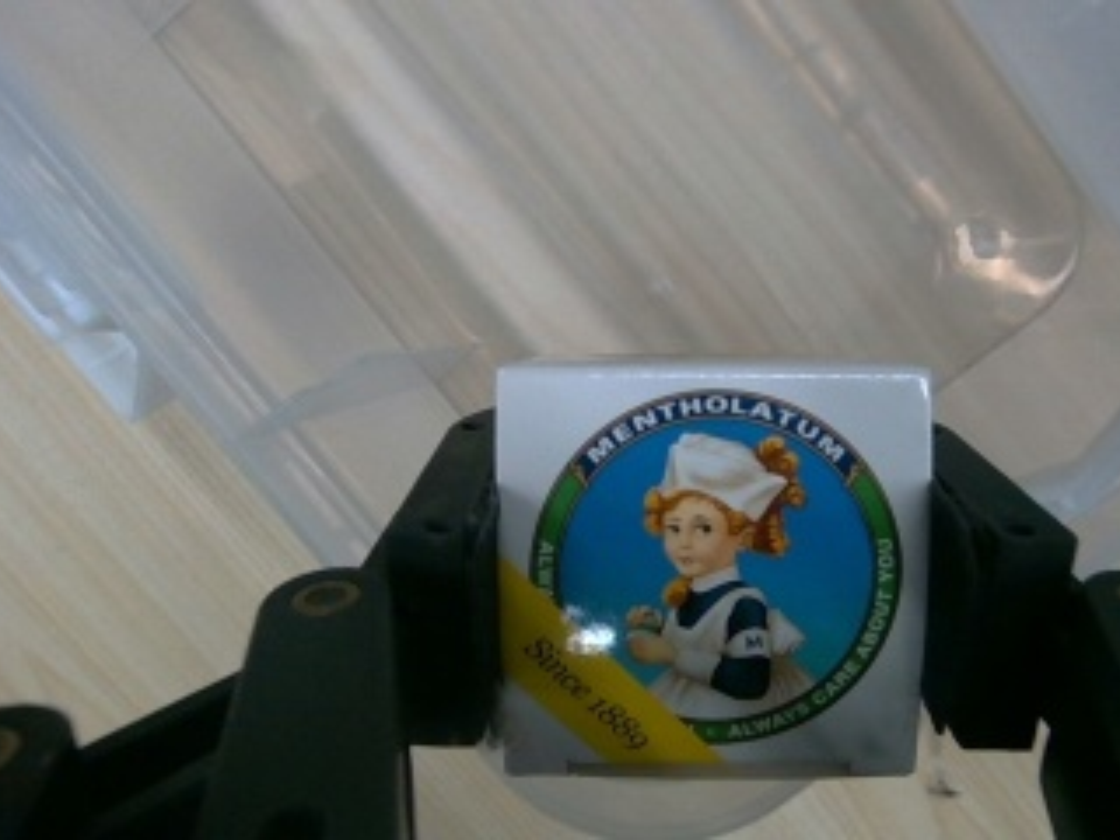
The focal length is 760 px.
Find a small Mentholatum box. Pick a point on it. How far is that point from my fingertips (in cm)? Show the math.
Where the fingertips would meet: pixel (689, 463), depth ~ 11.2 cm
Small Mentholatum box: pixel (715, 481), depth ~ 8.0 cm
Ahead = object depth - fingertip depth = 8.0 - 11.2 = -3.2 cm
Right of the fingertips ~ 0.0 cm
Down from the fingertips ~ 0.0 cm
Total distance = sqrt(ahead**2 + right**2 + down**2) = sqrt((-3.2)**2 + 0.0**2 + 0.0**2) = 3.2 cm
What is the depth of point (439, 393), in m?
0.22
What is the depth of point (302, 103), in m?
0.21
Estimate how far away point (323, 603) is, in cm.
6.8
